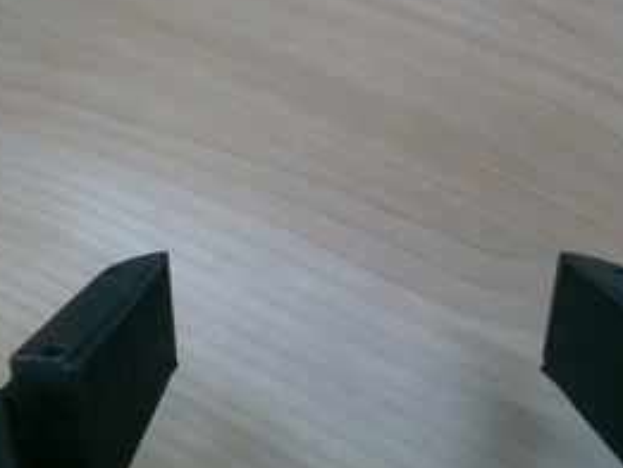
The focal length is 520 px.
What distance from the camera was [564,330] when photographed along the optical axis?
9.0cm

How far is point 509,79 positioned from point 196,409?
136 millimetres

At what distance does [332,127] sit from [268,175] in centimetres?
2.6

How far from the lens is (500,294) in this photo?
133mm

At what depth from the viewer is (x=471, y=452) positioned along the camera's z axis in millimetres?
115

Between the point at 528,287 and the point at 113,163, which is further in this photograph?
the point at 113,163

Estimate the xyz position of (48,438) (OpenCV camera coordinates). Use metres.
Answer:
(-0.033, 0.026, 0.065)

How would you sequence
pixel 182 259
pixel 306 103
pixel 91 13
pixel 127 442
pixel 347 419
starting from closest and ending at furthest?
pixel 127 442 → pixel 347 419 → pixel 182 259 → pixel 306 103 → pixel 91 13

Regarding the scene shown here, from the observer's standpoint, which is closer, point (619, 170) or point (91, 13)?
point (619, 170)

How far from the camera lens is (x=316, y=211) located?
0.15 metres

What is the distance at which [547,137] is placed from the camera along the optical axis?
0.509 ft

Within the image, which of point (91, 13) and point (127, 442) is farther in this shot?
point (91, 13)

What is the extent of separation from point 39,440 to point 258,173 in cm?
10.2

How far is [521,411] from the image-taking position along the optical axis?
0.390ft

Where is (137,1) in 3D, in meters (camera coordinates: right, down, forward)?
(-0.066, -0.088, 0.199)

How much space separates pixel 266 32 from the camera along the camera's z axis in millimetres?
185

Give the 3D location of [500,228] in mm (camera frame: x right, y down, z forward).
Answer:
(52, -2, 141)

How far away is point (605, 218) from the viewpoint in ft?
0.46

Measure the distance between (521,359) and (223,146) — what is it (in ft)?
0.34

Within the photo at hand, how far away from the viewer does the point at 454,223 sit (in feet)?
0.47

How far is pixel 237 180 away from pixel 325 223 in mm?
30

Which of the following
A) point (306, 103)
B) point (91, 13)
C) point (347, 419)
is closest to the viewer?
point (347, 419)
